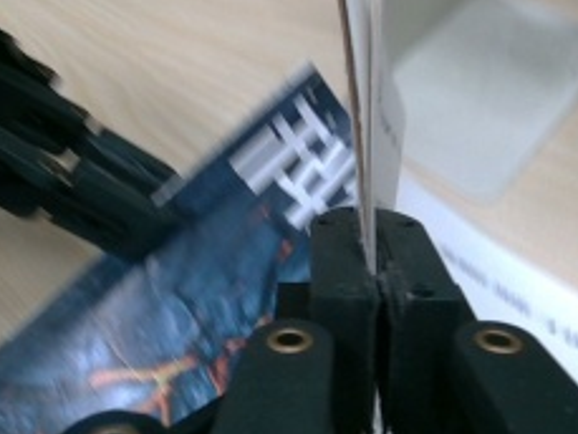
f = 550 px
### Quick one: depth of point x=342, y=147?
22.1 centimeters.

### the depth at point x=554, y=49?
28.7 centimeters.

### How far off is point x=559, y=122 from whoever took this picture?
26.0 centimeters.

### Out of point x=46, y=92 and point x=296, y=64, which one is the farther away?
Point x=296, y=64.

